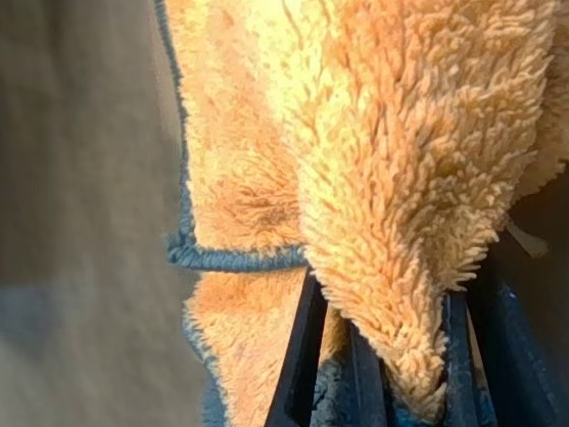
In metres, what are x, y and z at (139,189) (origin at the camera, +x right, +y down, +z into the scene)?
(-0.042, -0.006, 0.197)

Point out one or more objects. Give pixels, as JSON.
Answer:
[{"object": "cloth", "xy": [404, 89]}]

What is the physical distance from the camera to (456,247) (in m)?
0.095

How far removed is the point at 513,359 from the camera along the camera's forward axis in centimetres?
8.8

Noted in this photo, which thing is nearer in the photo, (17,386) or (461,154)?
(461,154)

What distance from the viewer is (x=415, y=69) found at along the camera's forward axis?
0.292 feet

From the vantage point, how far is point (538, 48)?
0.089 metres

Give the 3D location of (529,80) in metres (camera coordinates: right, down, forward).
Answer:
(0.034, -0.018, 0.090)

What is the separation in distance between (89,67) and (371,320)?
133 millimetres

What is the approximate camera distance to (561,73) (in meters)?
0.096

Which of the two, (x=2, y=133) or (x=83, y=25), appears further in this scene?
(x=2, y=133)

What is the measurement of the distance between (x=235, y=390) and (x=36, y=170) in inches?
5.45

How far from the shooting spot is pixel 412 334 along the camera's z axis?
91mm

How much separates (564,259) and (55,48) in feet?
0.507

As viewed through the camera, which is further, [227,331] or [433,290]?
[227,331]

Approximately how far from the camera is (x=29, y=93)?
219 mm

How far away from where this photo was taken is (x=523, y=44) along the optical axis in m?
0.089
